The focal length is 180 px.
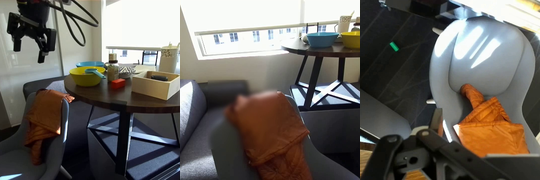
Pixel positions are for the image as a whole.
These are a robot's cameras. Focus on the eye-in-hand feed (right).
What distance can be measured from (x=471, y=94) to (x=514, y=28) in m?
0.44

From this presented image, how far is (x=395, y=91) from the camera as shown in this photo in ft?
4.25

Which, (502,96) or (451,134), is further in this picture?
(502,96)

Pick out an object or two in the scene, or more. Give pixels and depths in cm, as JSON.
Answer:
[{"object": "grey chair", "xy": [487, 59], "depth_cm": 104.9}, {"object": "orange jacket", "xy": [492, 135], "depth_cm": 85.3}]

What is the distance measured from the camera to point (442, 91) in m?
0.96

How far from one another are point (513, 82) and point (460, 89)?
370mm

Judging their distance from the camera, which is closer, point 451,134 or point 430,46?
point 451,134

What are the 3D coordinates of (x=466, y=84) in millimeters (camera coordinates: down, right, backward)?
(-30, 100, -1071)

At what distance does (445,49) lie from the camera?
3.051 ft

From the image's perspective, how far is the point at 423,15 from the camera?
1.12 meters

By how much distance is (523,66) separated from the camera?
1.12 m

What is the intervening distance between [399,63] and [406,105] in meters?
0.31

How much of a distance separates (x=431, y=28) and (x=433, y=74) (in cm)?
48.4

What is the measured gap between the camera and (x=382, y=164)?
0.289 ft

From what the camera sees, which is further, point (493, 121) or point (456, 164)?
point (493, 121)

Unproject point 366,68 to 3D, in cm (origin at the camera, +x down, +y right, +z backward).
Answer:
(-13.7, -53.4, -120.5)

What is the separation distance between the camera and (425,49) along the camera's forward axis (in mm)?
1295

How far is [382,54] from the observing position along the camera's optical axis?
1214 millimetres
